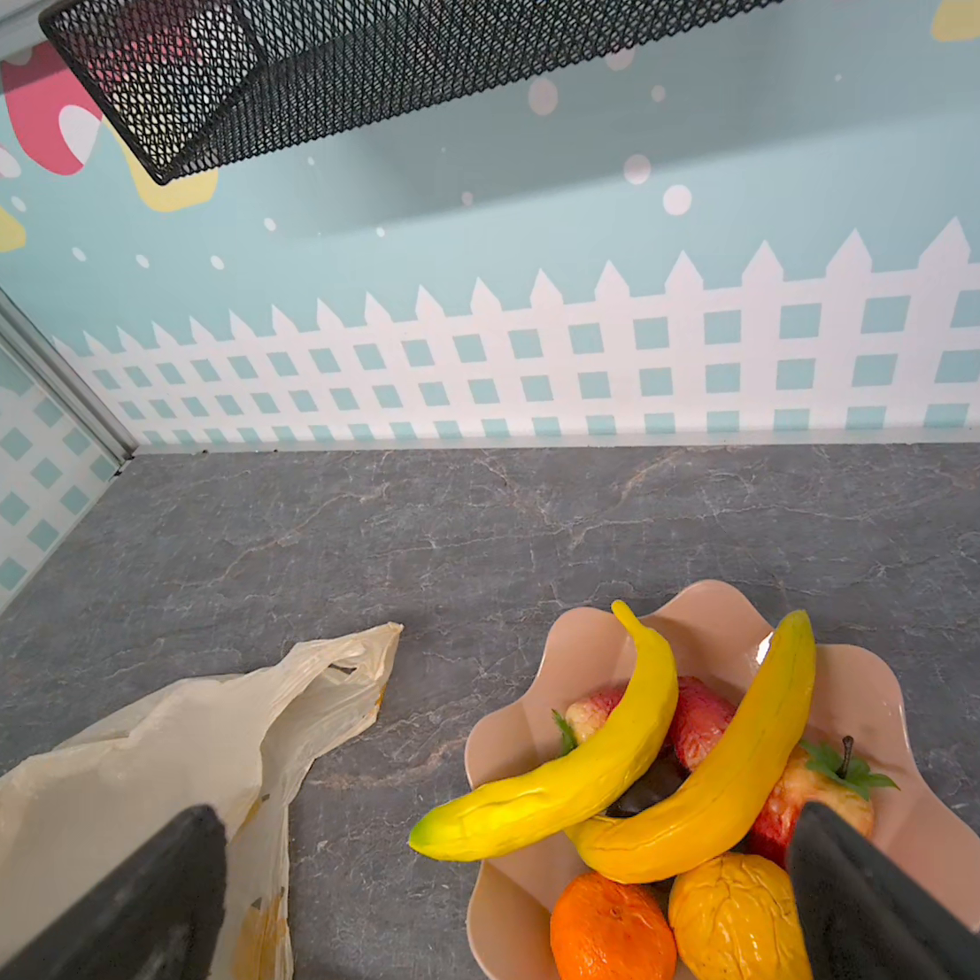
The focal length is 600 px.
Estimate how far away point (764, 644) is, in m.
0.369
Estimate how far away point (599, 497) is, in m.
0.555
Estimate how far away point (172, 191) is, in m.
0.574
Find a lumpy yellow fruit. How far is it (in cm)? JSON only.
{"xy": [741, 939], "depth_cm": 26.5}
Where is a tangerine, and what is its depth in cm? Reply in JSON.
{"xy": [607, 945], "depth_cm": 27.9}
